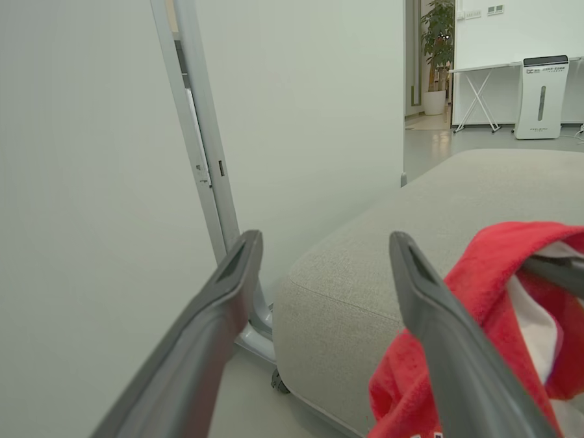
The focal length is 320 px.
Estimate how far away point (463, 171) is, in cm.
89.2
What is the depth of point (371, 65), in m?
1.110
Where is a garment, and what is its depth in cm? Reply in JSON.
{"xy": [557, 336], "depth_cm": 13.4}
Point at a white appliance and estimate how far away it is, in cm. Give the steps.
Pixel: (545, 69)
Endpoints: (520, 95), (562, 99)
Size in the image = √((562 − 520)² + (99 − 95)²) = 42 px
Physical size ≈ 36.3 cm
Distance = focal length × physical size / size in the image = 320 × 36.3 / 42 = 276.6 cm
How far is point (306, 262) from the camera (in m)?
0.567
